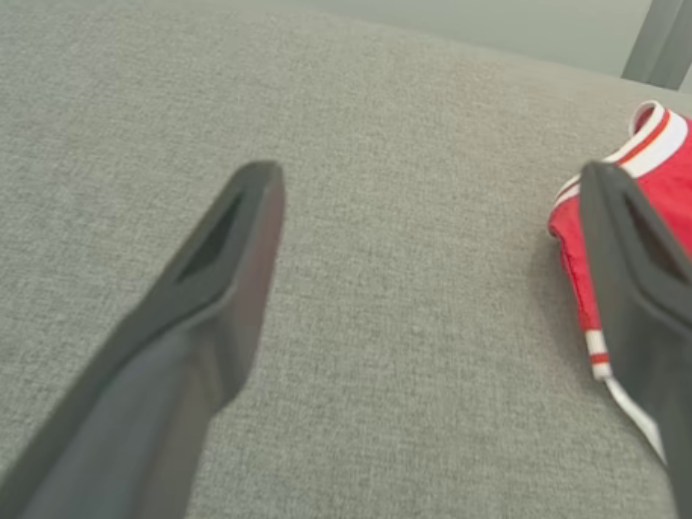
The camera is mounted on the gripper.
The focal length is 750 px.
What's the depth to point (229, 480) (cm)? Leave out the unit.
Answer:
22.4
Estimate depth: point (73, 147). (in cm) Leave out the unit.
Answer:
31.4
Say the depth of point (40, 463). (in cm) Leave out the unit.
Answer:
6.8
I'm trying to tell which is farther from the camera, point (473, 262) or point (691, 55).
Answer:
point (691, 55)
